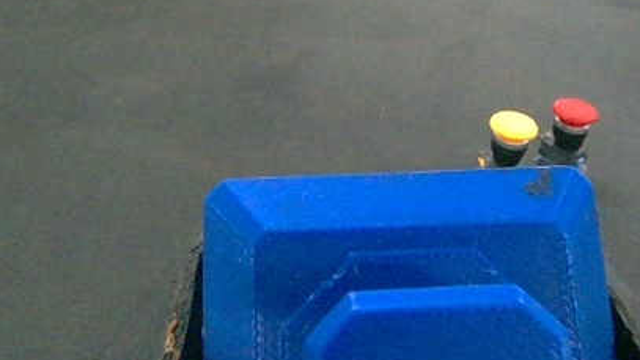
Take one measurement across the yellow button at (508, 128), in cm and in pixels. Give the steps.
Physical size ≈ 3.9 cm
Edges: (491, 128), (537, 128)
Size in pixels = 537 - 491 = 46 px
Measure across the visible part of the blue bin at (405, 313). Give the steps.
Physical size ≈ 4.5 cm
Edges: (205, 313), (609, 313)
Size in pixels = 609 - 205 = 404 px
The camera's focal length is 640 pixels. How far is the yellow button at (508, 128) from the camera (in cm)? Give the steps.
Distance = focal length × physical size / size in pixels = 640 × 3.9 / 46 = 54.3 cm
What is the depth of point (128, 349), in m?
0.07
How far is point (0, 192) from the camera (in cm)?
54.0
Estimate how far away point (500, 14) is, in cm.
98.3
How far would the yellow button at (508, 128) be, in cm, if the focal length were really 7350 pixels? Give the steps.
Distance = focal length × physical size / size in pixels = 7350 × 3.9 / 46 = 623.2 cm
